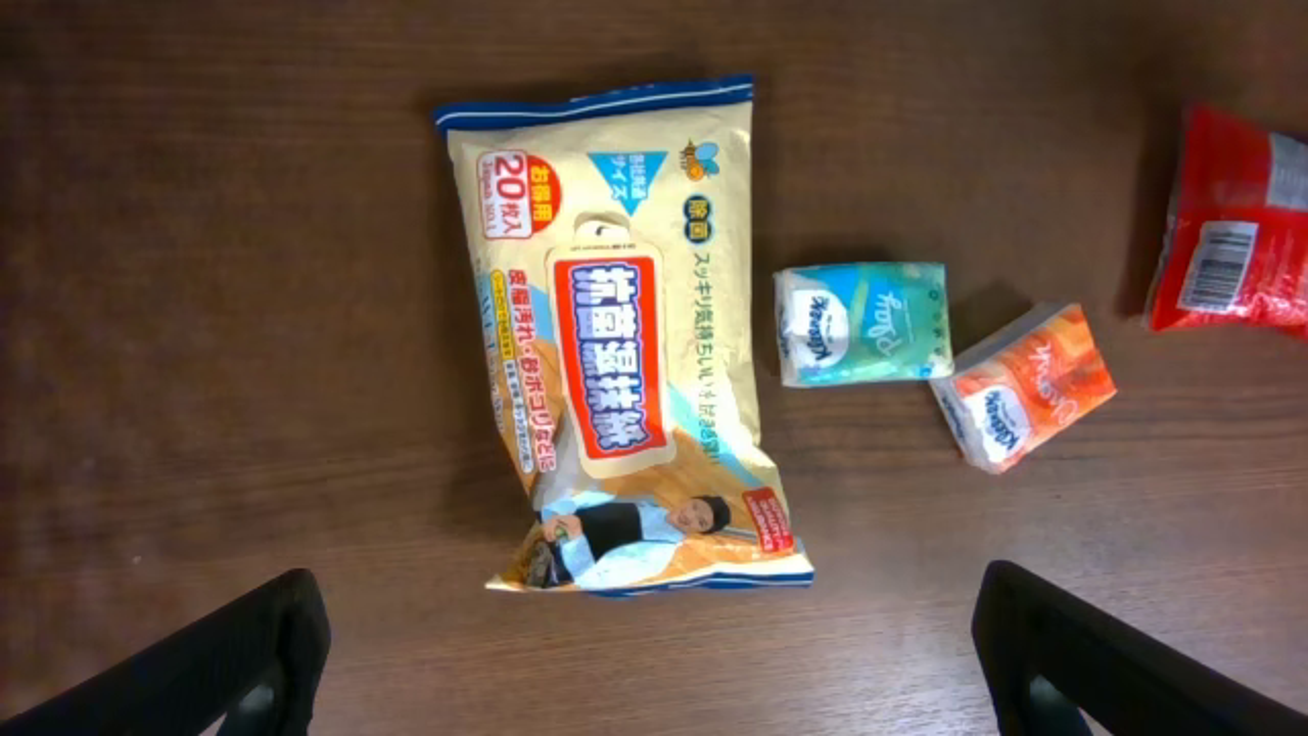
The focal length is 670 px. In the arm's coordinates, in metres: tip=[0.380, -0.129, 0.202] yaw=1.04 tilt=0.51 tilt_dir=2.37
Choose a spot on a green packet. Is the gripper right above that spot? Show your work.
Green packet: at (861, 309)
Where the gripper would land: (595, 469)
Offset right in the image ~ 0.119 m
Offset up in the image ~ 0.068 m
Image right, in the arm's axes = (cos(yaw), sin(yaw)) = (cos(1.04), sin(1.04)) = (0.506, 0.862)
Image up, in the arm's axes = (-sin(yaw), cos(yaw)) = (-0.862, 0.506)
Move = offset right * image right + offset up * image up = 0.119 * (0.506, 0.862) + 0.068 * (-0.862, 0.506) = (0.002, 0.137) m
Goal = tip + move = (0.380, -0.129) + (0.002, 0.137) = (0.382, 0.008) m
Length of the move = sqrt(0.002**2 + 0.137**2) = 0.137 m
Lined up (within 0.02 m)? 0.137 >= 0.02, so no
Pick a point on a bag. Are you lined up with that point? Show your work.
Bag: at (1233, 264)
Where the gripper would land: (595, 469)
Offset right in the image ~ 0.303 m
Offset up in the image ~ 0.093 m
Image right, in the arm's axes = (cos(yaw), sin(yaw)) = (cos(1.04), sin(1.04)) = (0.506, 0.862)
Image up, in the arm's axes = (-sin(yaw), cos(yaw)) = (-0.862, 0.506)
Move = offset right * image right + offset up * image up = 0.303 * (0.506, 0.862) + 0.093 * (-0.862, 0.506) = (0.073, 0.308) m
Goal = tip + move = (0.380, -0.129) + (0.073, 0.308) = (0.453, 0.179) m
Length of the move = sqrt(0.073**2 + 0.308**2) = 0.317 m
Lined up (within 0.02 m)? 0.317 >= 0.02, so no
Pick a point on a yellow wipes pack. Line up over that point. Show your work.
Yellow wipes pack: at (601, 176)
Where the gripper would land: (595, 469)
Offset right in the image ~ 0.002 m
Offset up in the image ~ 0.119 m
Image right, in the arm's axes = (cos(yaw), sin(yaw)) = (cos(1.04), sin(1.04)) = (0.506, 0.862)
Image up, in the arm's axes = (-sin(yaw), cos(yaw)) = (-0.862, 0.506)
Move = offset right * image right + offset up * image up = 0.002 * (0.506, 0.862) + 0.119 * (-0.862, 0.506) = (-0.102, 0.062) m
Goal = tip + move = (0.380, -0.129) + (-0.102, 0.062) = (0.278, -0.067) m
Length of the move = sqrt((-0.102)**2 + 0.062**2) = 0.119 m
Lined up already (within 0.02 m)? 0.119 >= 0.02, so no
